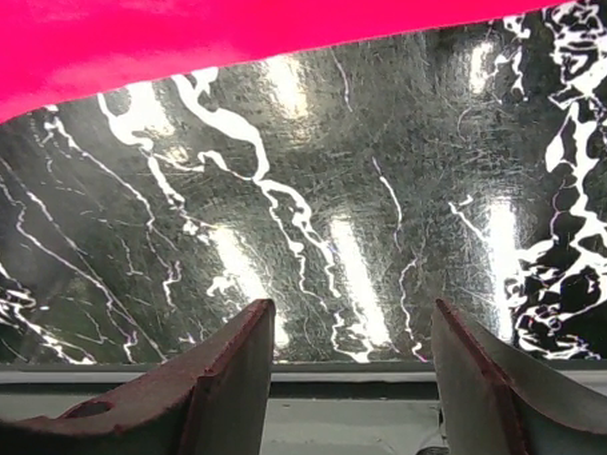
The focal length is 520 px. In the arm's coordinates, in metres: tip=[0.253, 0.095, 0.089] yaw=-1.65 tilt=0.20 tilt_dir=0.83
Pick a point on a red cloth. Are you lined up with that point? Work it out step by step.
Red cloth: pixel (54, 10)
Going straight down, the gripper lands at: (385, 150)
Error right in the picture ≈ -0.116 m
Error up in the picture ≈ 0.055 m
Picture right, in the arm's axes = (cos(yaw), sin(yaw)) = (cos(-1.65), sin(-1.65)) = (-0.079, -0.997)
Picture up, in the arm's axes = (-sin(yaw), cos(yaw)) = (0.997, -0.079)
Move = error right * picture right + error up * picture up = -0.116 * (-0.079, -0.997) + 0.055 * (0.997, -0.079) = (0.064, 0.111) m
New position = tip + move = (0.253, 0.095) + (0.064, 0.111) = (0.317, 0.206) m
Length of the move = sqrt(0.064^2 + 0.111^2) = 0.128 m
Lined up (within 0.02 m)? 0.128 >= 0.02, so no
